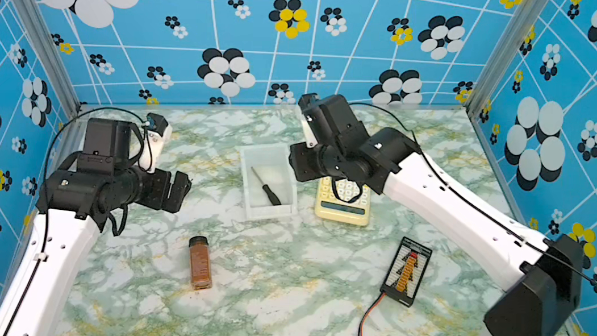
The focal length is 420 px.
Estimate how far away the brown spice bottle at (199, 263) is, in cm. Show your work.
Edge pixels: (199, 235), (199, 291)
True span ≈ 11.8 cm
Span in the image = 291 - 235 = 56 px
Distance from the camera = focal length * true span / span in the image = 420 * 11.8 / 56 = 88.5 cm
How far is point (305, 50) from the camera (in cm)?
112.1
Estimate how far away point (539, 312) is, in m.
0.428
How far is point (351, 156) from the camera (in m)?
0.577
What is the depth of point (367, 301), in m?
0.875
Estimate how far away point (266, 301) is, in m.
0.875
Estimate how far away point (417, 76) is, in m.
1.191
